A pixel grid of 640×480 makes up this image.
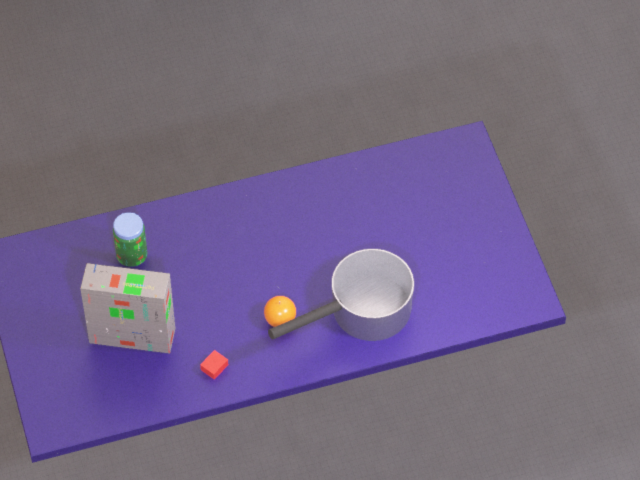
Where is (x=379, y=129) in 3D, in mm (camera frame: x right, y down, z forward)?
(161, -299, 6125)

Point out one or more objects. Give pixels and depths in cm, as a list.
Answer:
- block (214, 364): 465.4 cm
- pot (364, 297): 476.5 cm

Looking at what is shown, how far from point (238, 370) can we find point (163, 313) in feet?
0.717

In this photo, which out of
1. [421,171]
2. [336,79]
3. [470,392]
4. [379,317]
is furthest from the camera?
[336,79]

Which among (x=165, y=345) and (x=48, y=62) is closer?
(x=165, y=345)

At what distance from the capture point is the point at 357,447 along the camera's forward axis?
557.8cm

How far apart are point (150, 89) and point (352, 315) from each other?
174.1 centimetres

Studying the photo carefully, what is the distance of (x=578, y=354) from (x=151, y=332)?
148.5 cm

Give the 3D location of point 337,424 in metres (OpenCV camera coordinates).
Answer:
(0.043, 0.458, 5.614)

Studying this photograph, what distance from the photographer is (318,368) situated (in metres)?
4.673

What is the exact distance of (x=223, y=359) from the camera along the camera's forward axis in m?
4.661

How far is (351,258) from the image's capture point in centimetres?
472.6

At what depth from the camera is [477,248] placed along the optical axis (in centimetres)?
483.9

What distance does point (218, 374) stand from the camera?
4.662m

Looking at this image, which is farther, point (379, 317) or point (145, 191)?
point (145, 191)

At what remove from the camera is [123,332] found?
4.650 meters

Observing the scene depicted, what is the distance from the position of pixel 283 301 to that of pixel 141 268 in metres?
0.334

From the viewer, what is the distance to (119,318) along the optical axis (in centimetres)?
460.7
